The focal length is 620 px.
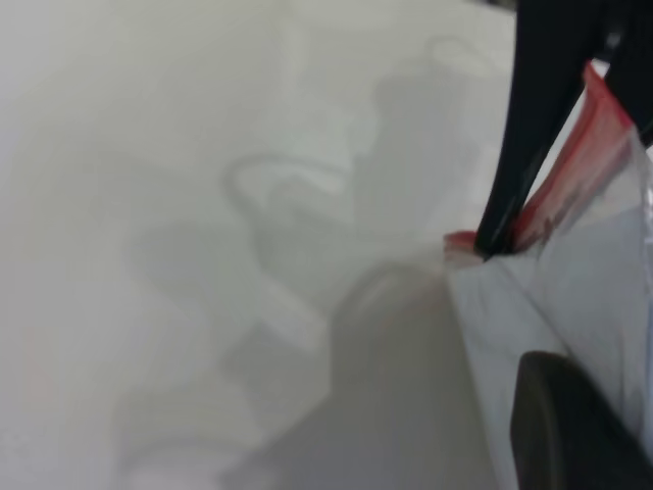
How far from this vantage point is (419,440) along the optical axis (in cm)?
28.1

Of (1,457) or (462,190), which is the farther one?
(462,190)

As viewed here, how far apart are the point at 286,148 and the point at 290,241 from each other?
67 mm

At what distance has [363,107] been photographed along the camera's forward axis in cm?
40.6

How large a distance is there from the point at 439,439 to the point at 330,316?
76mm

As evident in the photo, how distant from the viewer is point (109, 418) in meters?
0.254

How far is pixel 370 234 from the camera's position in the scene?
34.4 centimetres

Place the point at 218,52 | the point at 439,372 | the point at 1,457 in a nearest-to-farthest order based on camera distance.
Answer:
the point at 1,457 → the point at 439,372 → the point at 218,52

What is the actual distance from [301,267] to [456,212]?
0.361 feet

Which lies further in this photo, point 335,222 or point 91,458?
point 335,222

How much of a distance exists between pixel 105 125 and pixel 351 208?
0.140 m

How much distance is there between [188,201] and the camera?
32.4 centimetres

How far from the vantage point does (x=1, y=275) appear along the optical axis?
274mm

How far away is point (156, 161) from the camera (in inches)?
13.08

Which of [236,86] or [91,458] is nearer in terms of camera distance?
[91,458]

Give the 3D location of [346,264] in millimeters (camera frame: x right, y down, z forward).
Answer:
(7, 7, 328)

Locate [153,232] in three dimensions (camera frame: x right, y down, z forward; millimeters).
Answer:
(-88, -10, 308)

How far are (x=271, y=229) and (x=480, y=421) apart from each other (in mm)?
141

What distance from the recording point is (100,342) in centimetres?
27.0

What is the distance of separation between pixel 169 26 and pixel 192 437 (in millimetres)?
265

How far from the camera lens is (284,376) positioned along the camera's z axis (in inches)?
11.07

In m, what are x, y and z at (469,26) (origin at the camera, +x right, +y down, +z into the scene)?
(0.108, -0.179, 0.498)

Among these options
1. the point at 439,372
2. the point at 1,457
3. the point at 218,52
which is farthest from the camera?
the point at 218,52
